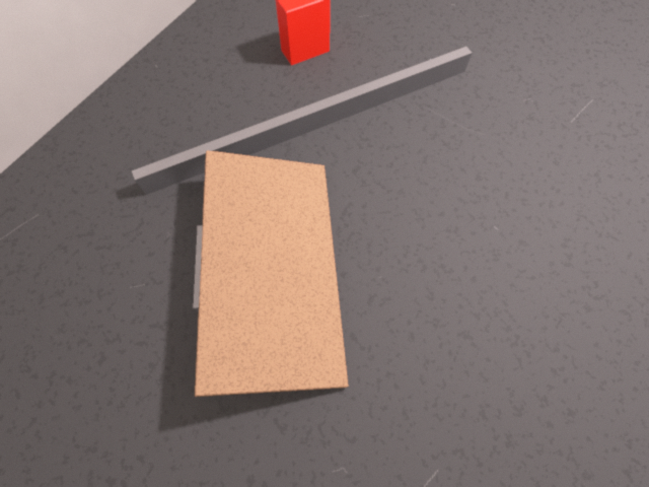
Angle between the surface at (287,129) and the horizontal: 90 degrees
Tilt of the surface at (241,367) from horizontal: 19 degrees
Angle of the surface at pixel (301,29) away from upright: 0 degrees
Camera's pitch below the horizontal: 65 degrees
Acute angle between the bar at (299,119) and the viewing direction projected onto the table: 65 degrees
